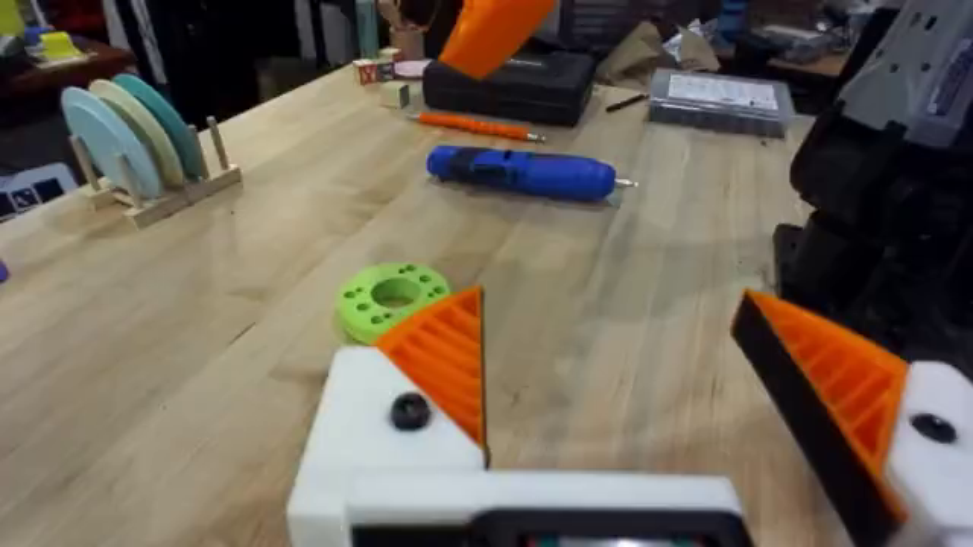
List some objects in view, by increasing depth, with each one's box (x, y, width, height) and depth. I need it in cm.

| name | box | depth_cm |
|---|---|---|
| green plastic ring | [336, 263, 114, 82] | 44.5 |
| colored plate | [61, 87, 100, 112] | 50.2 |
| colored plate | [90, 79, 94, 108] | 50.5 |
| colored plate | [113, 74, 91, 104] | 53.6 |
| blue electric screwdriver | [427, 146, 210, 56] | 58.0 |
| black tool case | [423, 52, 173, 74] | 74.9 |
| orange pencil | [409, 112, 137, 31] | 75.1 |
| wooden toy block | [380, 82, 29, 26] | 81.3 |
| wooden toy block | [353, 59, 26, 26] | 90.0 |
| wooden toy block | [377, 59, 18, 23] | 91.7 |
| brown paper bag | [596, 21, 81, 69] | 98.4 |
| brown paper bag | [680, 27, 41, 44] | 106.6 |

